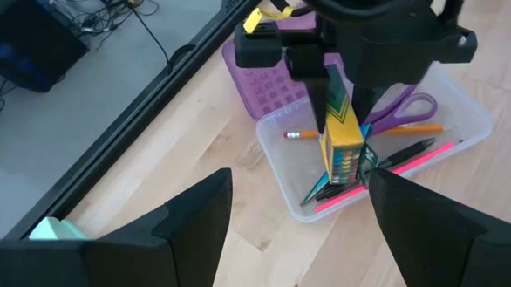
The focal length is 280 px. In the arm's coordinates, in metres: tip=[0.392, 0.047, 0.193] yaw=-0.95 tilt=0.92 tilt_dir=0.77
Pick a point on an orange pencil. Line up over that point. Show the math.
Orange pencil: pixel (414, 130)
Going straight down, the gripper lands at: (328, 258)
Error right in the picture ≈ 0.107 m
Error up in the picture ≈ 0.126 m
Picture right, in the arm's axes = (cos(yaw), sin(yaw)) = (cos(-0.95), sin(-0.95)) = (0.582, -0.813)
Picture up, in the arm's axes = (-sin(yaw), cos(yaw)) = (0.813, 0.582)
Move = error right · picture right + error up · picture up = 0.107 · (0.582, -0.813) + 0.126 · (0.813, 0.582) = (0.165, -0.014) m
Target = tip + move = (0.392, 0.047) + (0.165, -0.014) = (0.557, 0.033) m
Distance to move = √(0.165² + (-0.014)²) = 0.166 m
Lined up to begin with (within 0.02 m)? 0.166 ≥ 0.02, so no
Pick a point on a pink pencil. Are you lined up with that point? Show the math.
Pink pencil: pixel (405, 167)
Going straight down, the gripper lands at: (328, 258)
Error right in the picture ≈ 0.088 m
Error up in the picture ≈ 0.083 m
Picture right, in the arm's axes = (cos(yaw), sin(yaw)) = (cos(-0.95), sin(-0.95)) = (0.582, -0.813)
Picture up, in the arm's axes = (-sin(yaw), cos(yaw)) = (0.813, 0.582)
Move = error right · picture right + error up · picture up = 0.088 · (0.582, -0.813) + 0.083 · (0.813, 0.582) = (0.119, -0.023) m
Target = tip + move = (0.392, 0.047) + (0.119, -0.023) = (0.511, 0.024) m
Distance to move = √(0.119² + (-0.023)²) = 0.121 m
Lined up (within 0.02 m)? 0.121 ≥ 0.02, so no
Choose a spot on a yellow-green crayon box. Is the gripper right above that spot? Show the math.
Yellow-green crayon box: pixel (340, 139)
Going straight down, the gripper lands at: (328, 258)
Error right in the picture ≈ 0.021 m
Error up in the picture ≈ 0.080 m
Picture right, in the arm's axes = (cos(yaw), sin(yaw)) = (cos(-0.95), sin(-0.95)) = (0.582, -0.813)
Picture up, in the arm's axes = (-sin(yaw), cos(yaw)) = (0.813, 0.582)
Move = error right · picture right + error up · picture up = 0.021 · (0.582, -0.813) + 0.080 · (0.813, 0.582) = (0.077, 0.029) m
Target = tip + move = (0.392, 0.047) + (0.077, 0.029) = (0.469, 0.076) m
Distance to move = √(0.077² + 0.029²) = 0.082 m
Lined up (within 0.02 m)? 0.082 ≥ 0.02, so no
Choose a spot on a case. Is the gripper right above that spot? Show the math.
Case: pixel (466, 121)
Going straight down, the gripper lands at: (328, 258)
Error right in the picture ≈ 0.164 m
Error up in the picture ≈ 0.132 m
Picture right, in the arm's axes = (cos(yaw), sin(yaw)) = (cos(-0.95), sin(-0.95)) = (0.582, -0.813)
Picture up, in the arm's axes = (-sin(yaw), cos(yaw)) = (0.813, 0.582)
Move = error right · picture right + error up · picture up = 0.164 · (0.582, -0.813) + 0.132 · (0.813, 0.582) = (0.203, -0.057) m
Target = tip + move = (0.392, 0.047) + (0.203, -0.057) = (0.595, -0.010) m
Distance to move = √(0.203² + (-0.057)²) = 0.211 m
Lined up (within 0.02 m)? 0.211 ≥ 0.02, so no
